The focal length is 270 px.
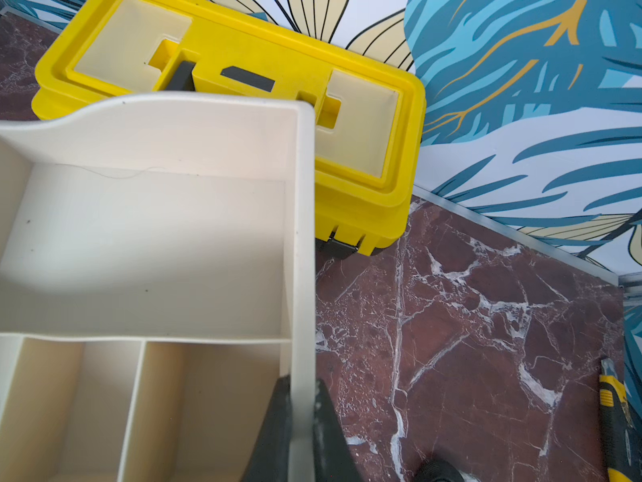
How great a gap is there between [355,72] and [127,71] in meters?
0.21

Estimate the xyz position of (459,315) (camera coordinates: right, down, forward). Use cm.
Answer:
(20.0, 10.2, 41.8)

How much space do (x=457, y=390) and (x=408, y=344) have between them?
8.4 cm

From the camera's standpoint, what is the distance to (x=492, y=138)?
36.9 cm

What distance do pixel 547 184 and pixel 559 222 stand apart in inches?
3.65

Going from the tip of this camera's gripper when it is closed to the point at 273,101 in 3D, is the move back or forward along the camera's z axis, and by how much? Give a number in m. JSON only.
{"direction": "forward", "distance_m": 0.024}

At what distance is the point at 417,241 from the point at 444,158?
0.399 ft

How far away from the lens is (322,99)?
257mm

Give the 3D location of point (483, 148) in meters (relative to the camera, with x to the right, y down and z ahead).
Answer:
(0.218, -0.117, 0.386)

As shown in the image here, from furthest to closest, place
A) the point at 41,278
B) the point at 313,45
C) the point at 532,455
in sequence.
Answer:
the point at 532,455 → the point at 313,45 → the point at 41,278

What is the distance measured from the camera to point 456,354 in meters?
0.40

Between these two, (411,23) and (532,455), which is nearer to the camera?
(411,23)

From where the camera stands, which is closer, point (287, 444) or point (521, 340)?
point (287, 444)

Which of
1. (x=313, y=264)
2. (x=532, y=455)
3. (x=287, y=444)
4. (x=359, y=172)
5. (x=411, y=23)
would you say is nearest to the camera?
(x=287, y=444)

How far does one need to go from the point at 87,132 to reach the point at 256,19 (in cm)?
21.2

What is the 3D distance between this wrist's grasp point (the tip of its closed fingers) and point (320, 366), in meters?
0.28

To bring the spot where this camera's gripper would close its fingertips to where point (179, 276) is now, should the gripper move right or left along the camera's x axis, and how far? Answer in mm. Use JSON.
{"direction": "left", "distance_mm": 69}

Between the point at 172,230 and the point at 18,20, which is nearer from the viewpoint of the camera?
the point at 172,230

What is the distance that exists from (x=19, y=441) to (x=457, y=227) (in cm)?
50.4

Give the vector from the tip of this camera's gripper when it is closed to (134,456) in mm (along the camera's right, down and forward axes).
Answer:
(-62, 26, 1)

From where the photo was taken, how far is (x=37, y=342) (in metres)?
0.10

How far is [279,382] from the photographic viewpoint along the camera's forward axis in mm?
88

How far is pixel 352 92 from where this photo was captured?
266mm

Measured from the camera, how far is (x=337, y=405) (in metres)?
0.35

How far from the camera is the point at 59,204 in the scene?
0.455 ft

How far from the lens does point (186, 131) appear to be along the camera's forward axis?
13.0 cm

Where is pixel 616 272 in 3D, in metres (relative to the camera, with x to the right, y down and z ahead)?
(0.507, 0.051, 0.514)
